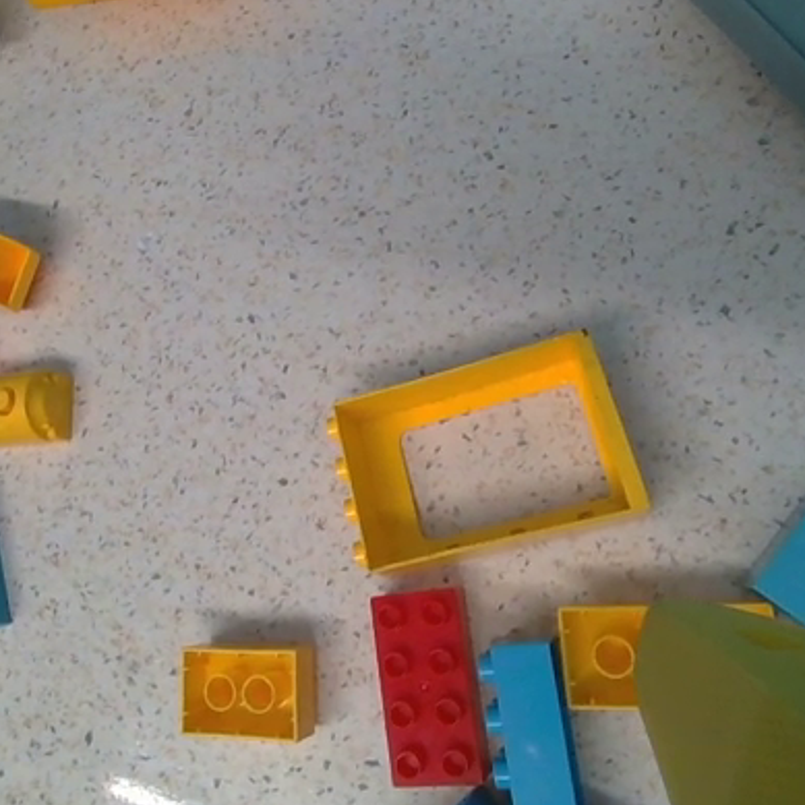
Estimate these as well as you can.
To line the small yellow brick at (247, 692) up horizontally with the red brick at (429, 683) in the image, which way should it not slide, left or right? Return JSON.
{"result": "left"}
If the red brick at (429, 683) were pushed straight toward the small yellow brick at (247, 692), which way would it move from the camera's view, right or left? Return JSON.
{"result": "left"}
